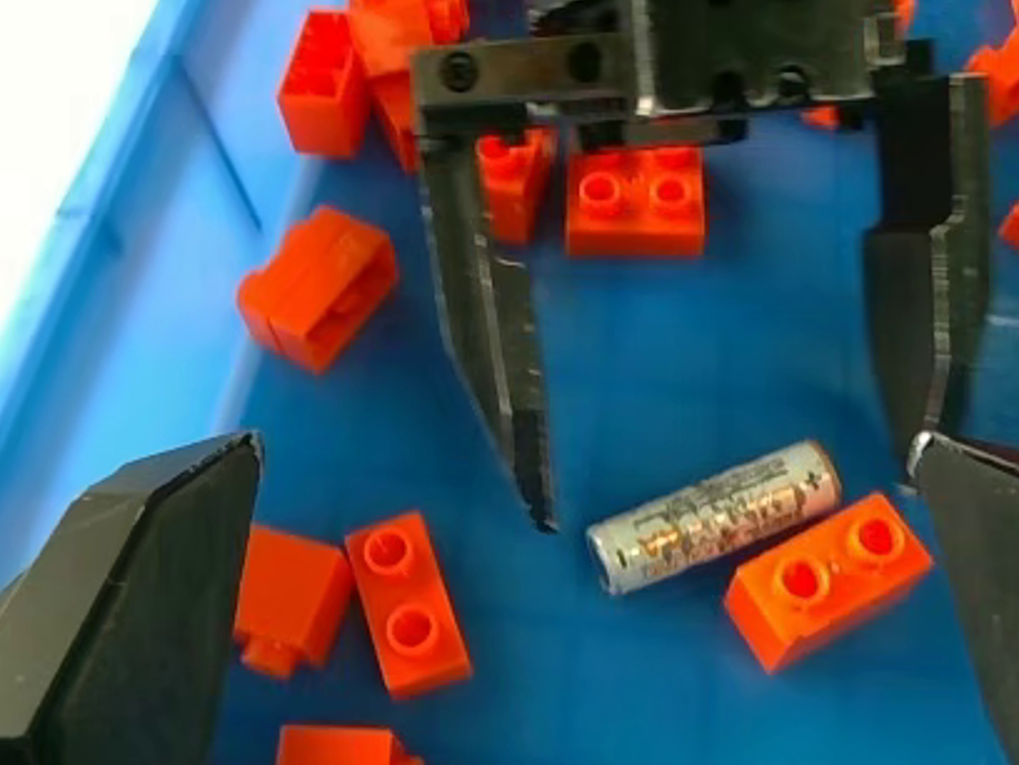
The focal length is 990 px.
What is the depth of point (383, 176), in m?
0.235
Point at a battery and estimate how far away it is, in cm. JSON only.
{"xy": [790, 488], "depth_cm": 17.9}
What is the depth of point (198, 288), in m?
0.194
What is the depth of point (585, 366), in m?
0.207
